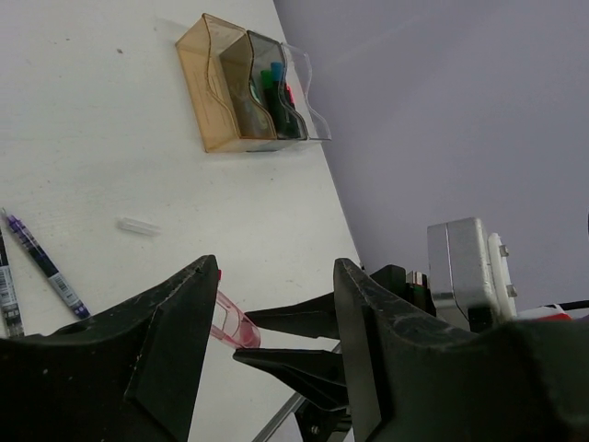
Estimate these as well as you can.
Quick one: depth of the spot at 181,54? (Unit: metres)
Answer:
0.475 m
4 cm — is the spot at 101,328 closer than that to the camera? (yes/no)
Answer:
No
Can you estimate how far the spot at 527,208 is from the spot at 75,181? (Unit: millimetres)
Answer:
677 mm
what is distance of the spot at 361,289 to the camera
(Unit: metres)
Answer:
0.104 m
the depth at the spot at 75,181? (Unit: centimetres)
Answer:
33.6 cm
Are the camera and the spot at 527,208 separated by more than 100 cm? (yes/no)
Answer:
No
